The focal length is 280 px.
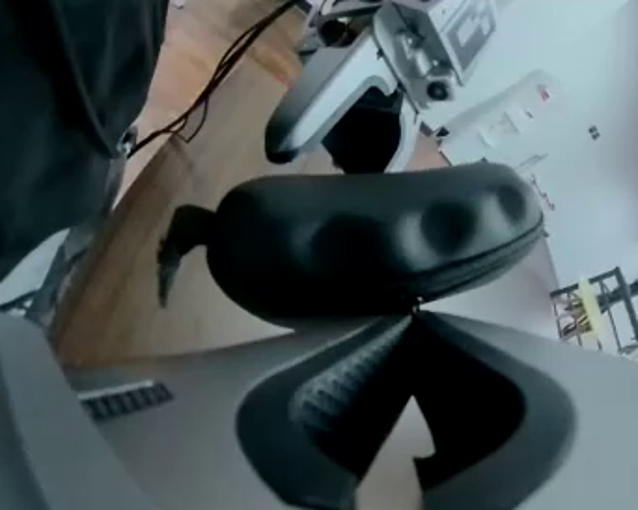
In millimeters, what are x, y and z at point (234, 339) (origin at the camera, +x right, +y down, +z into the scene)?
(-88, 87, 314)

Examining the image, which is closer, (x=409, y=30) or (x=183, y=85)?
(x=409, y=30)

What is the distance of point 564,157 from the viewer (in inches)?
84.72

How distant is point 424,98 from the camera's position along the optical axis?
7.29 inches

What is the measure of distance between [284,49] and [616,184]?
4007 mm

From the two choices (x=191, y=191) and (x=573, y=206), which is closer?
(x=191, y=191)

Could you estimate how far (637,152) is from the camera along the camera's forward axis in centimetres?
170.6

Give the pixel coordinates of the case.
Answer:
[383, 240]

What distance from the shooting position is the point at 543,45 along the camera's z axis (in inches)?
46.67

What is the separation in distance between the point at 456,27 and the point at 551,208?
3.842m

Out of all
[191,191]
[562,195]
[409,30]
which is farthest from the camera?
[562,195]

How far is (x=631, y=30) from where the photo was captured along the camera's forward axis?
82.7 cm

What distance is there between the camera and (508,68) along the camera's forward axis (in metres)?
1.455

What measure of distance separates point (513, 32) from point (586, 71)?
966 mm

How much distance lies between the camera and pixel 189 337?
0.292 metres

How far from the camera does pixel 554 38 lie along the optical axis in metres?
1.098

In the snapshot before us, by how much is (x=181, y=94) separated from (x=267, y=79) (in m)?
1.009

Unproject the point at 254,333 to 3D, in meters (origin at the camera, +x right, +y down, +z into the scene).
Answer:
(-0.070, 0.084, 0.327)
